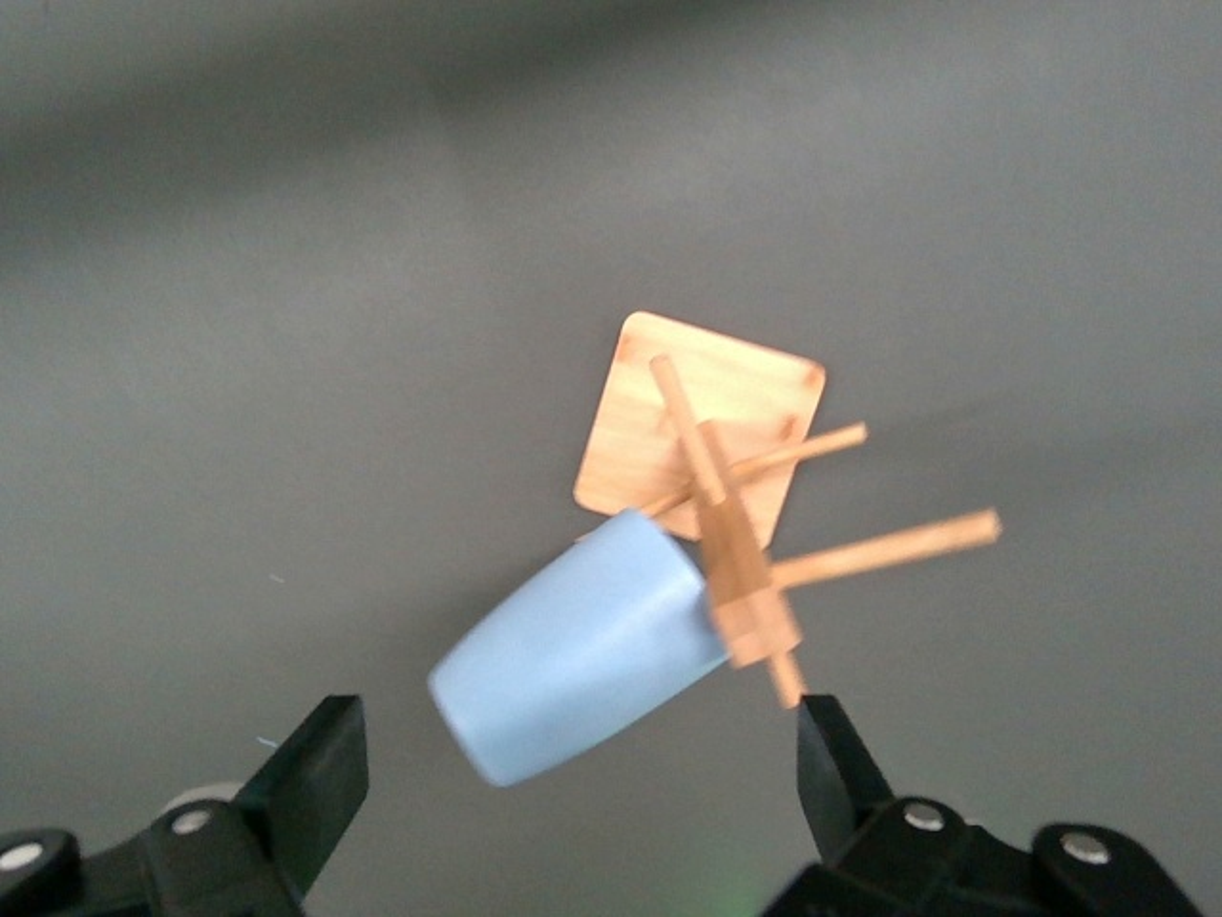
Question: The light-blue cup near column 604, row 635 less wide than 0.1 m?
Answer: yes

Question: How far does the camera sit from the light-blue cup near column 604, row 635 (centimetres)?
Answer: Roughly 27.8 cm.

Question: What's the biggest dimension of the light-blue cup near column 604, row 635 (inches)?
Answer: My estimate is 4.3 in.

